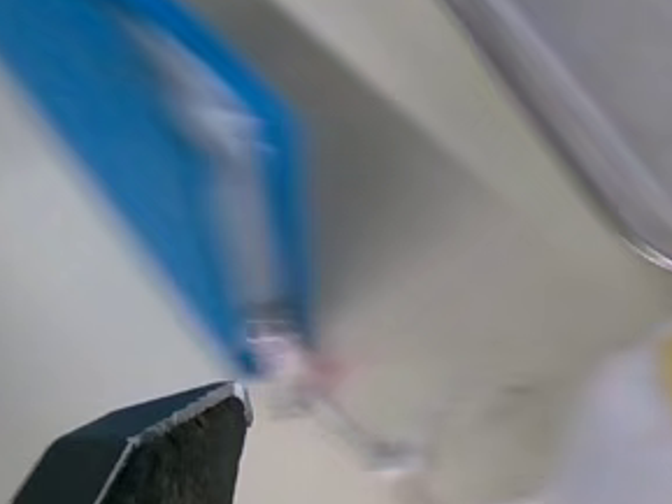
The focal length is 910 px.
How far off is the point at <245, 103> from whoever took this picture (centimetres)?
17.9

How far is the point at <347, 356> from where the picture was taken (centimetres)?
24.4

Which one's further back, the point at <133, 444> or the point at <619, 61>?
point at <619, 61>

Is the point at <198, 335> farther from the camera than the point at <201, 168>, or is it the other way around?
point at <198, 335>

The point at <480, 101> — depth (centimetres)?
28.4

